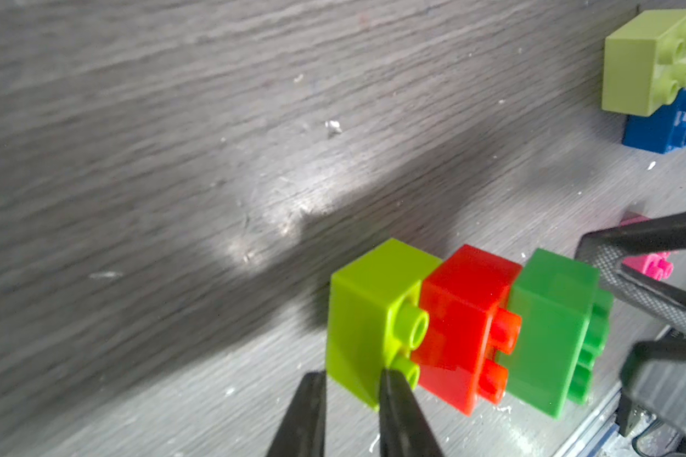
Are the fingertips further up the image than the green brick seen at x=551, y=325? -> No.
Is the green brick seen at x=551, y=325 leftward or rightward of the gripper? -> right
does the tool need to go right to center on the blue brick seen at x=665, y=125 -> Yes.
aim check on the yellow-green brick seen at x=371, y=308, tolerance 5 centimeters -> Yes.
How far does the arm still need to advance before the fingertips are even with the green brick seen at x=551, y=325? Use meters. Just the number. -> 0.008
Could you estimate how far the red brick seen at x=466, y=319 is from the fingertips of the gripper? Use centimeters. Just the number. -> 3.6
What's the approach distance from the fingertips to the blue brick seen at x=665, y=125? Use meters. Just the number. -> 0.102
